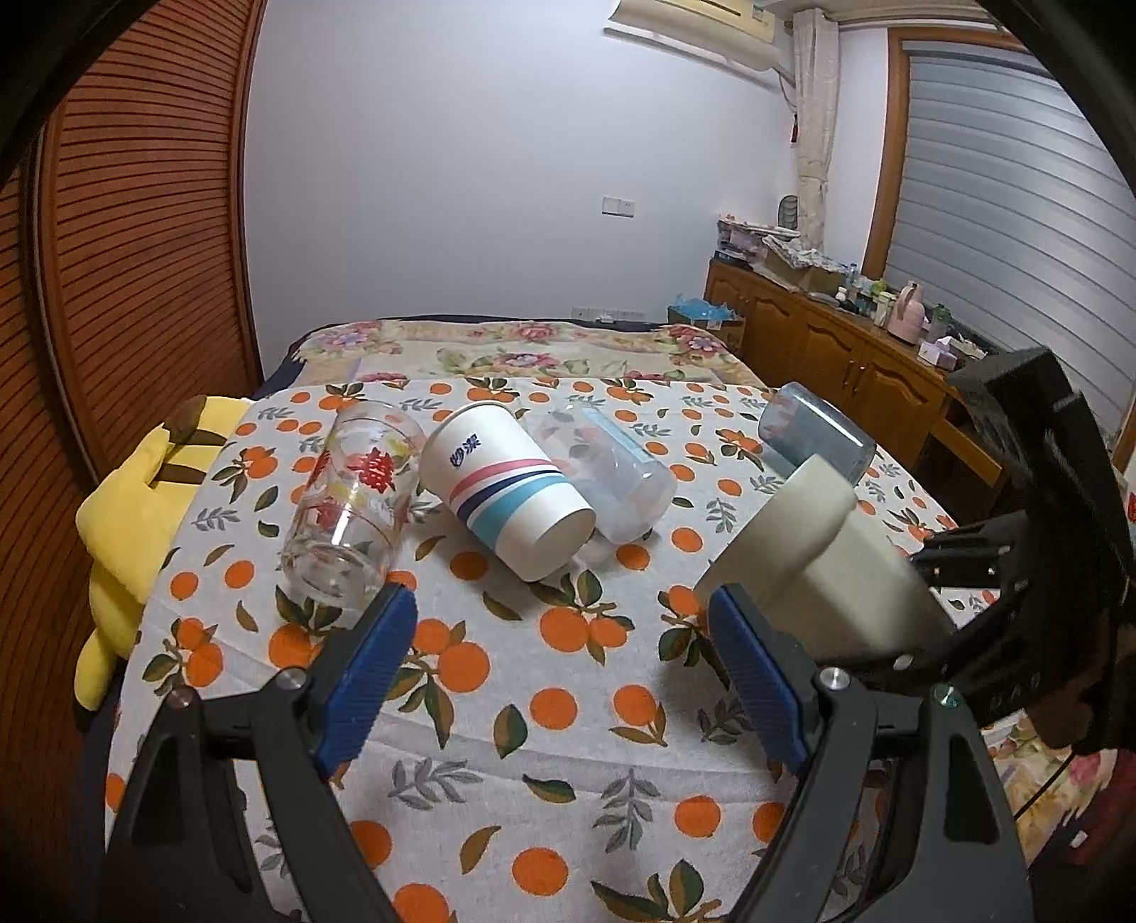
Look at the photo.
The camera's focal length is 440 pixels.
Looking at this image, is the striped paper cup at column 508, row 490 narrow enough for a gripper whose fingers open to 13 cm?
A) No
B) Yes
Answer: B)
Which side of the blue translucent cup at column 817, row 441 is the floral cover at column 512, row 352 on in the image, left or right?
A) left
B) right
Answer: A)
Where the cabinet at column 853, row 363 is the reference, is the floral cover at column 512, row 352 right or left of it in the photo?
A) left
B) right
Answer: A)
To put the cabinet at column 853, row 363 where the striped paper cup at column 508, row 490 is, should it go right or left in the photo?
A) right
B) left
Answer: B)
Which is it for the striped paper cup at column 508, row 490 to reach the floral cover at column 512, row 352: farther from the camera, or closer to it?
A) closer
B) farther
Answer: B)
